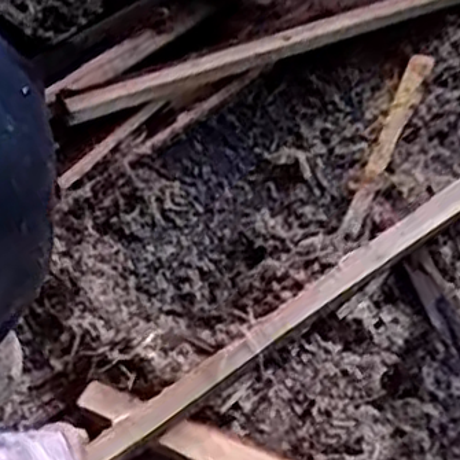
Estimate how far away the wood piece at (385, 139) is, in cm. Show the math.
Endpoints: (424, 54), (348, 237)
Physical size ≈ 13.7 cm
Size in the image = √((424 - 348)² + (237 - 54)²) = 198 px
Focal length ≈ 870 px
Distance = focal length · physical size / size in the image = 870 · 13.7 / 198 = 60.2 cm
